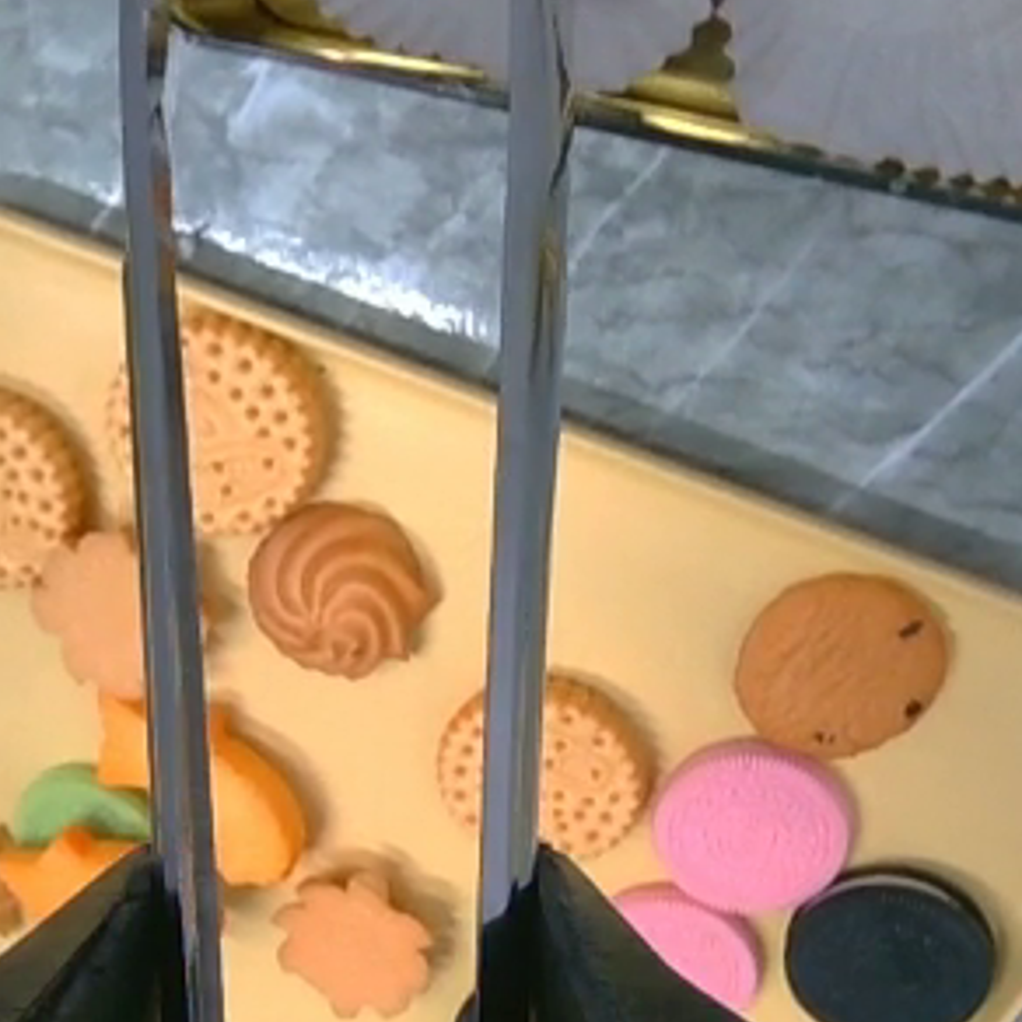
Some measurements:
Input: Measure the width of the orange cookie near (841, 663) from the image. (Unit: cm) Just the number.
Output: 4.5
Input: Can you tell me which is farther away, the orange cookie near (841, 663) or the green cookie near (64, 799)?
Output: green cookie
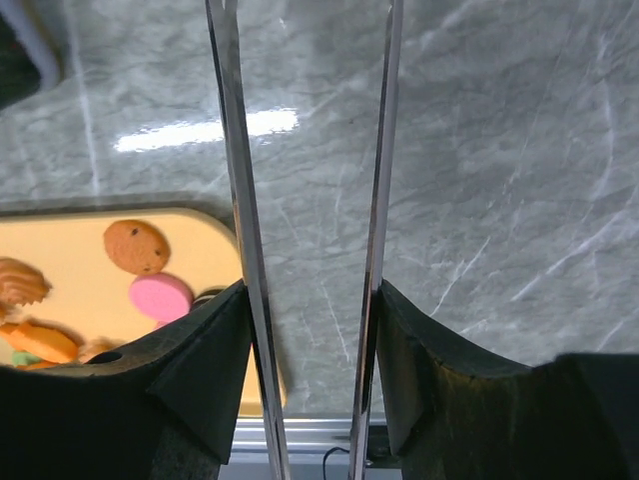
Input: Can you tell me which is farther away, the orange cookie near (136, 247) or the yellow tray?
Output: yellow tray
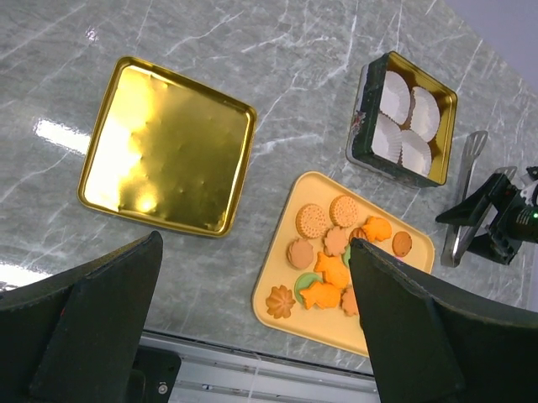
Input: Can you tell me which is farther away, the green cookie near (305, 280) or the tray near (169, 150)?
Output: green cookie
